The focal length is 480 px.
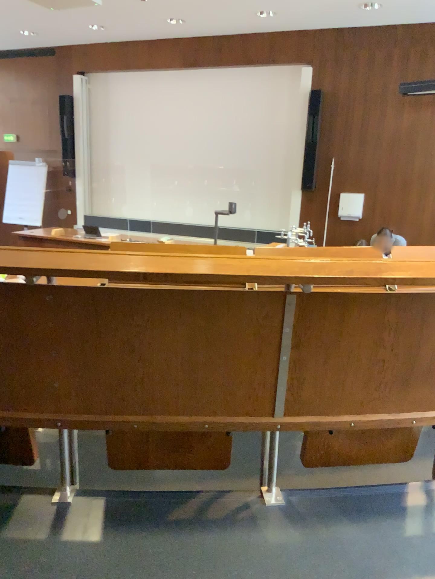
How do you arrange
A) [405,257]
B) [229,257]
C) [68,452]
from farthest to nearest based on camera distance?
1. [68,452]
2. [405,257]
3. [229,257]

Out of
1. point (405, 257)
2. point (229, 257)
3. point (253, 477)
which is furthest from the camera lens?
point (253, 477)

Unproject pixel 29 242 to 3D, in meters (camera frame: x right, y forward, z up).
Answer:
(-0.48, 1.25, 0.11)

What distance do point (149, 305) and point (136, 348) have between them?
5.4 inches

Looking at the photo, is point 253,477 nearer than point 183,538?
No

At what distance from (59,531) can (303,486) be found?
32.5 inches

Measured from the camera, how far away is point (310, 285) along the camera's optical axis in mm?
1222

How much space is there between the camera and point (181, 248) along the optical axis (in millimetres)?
1267

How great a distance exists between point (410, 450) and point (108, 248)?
4.38 feet

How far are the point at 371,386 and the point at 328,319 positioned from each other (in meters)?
0.28

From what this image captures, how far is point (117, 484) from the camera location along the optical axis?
175 centimetres

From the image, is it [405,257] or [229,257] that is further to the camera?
[405,257]

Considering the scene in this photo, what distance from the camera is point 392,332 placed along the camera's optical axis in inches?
56.3

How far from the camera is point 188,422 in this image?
1.45 m

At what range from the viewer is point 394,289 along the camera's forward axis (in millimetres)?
1236

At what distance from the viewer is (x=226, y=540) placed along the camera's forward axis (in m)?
1.35

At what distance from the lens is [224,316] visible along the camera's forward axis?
135 centimetres

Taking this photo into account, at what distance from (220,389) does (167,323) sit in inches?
10.2

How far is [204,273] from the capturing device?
1.18 metres

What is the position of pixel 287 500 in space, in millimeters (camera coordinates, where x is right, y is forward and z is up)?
(222, 1515, -679)

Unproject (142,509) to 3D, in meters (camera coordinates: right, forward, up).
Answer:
(-0.22, 1.46, -0.68)

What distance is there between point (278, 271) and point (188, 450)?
75 cm

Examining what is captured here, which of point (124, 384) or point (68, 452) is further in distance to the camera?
point (68, 452)
